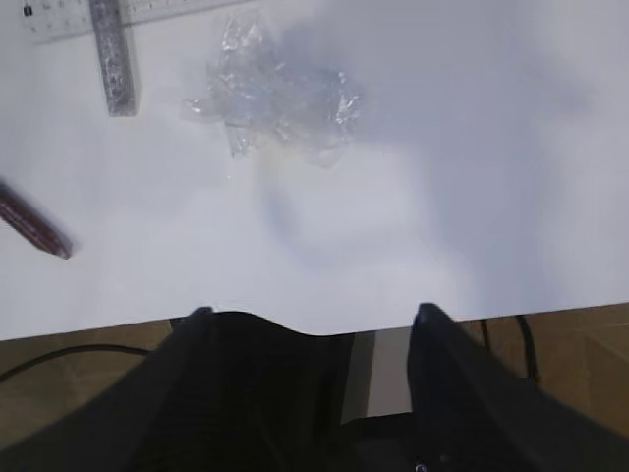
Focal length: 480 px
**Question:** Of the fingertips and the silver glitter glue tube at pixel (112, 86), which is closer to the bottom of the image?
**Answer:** the fingertips

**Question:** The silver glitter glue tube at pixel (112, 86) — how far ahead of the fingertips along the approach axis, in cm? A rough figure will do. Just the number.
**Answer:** 20

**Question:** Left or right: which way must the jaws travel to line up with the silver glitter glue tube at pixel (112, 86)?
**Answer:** left

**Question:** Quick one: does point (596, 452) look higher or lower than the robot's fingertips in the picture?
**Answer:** lower

